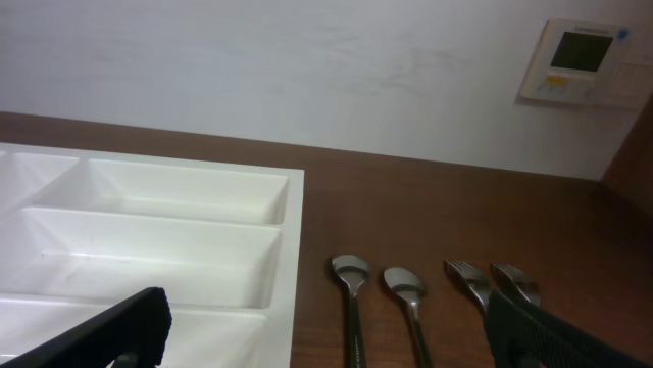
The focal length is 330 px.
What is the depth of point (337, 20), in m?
0.532
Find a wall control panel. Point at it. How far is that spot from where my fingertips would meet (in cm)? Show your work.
Where the fingertips would meet: pixel (322, 304), depth ~ 9.5 cm
Wall control panel: pixel (579, 59), depth ~ 55.6 cm
Ahead = object depth - fingertip depth = 55.6 - 9.5 = 46.1 cm
Right of the fingertips ~ 43.4 cm
Down from the fingertips ~ -24.3 cm
Straight-line distance = sqrt(ahead**2 + right**2 + down**2) = sqrt(46.1**2 + 43.4**2 + (-24.3)**2) = 67.8 cm
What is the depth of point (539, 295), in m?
0.338
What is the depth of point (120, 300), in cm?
27.7
